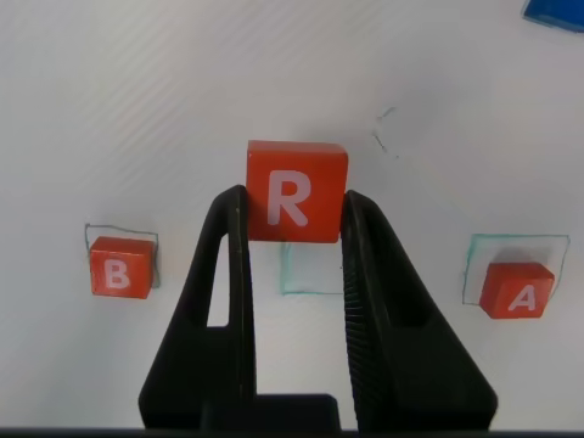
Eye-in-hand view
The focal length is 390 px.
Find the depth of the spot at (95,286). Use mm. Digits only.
204
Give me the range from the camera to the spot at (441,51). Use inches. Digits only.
7.4
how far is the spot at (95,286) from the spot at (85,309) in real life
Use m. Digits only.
0.034
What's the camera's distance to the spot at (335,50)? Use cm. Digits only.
18.2
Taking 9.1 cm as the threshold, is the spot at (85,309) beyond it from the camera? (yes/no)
yes
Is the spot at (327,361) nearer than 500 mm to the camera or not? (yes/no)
yes
